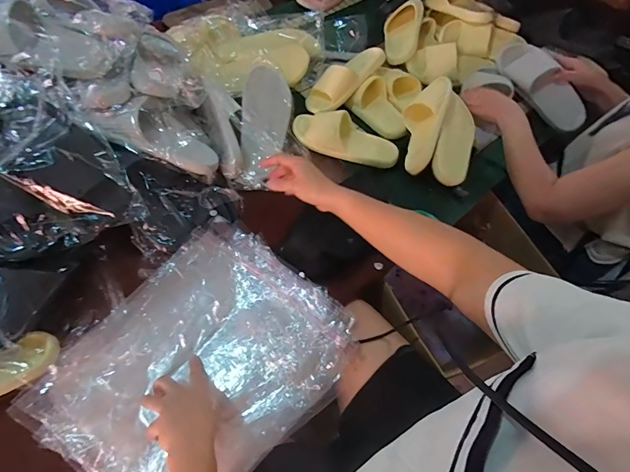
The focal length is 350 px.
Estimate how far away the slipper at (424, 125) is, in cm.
77.9
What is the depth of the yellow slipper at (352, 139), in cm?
79.4
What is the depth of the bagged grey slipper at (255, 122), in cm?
77.8
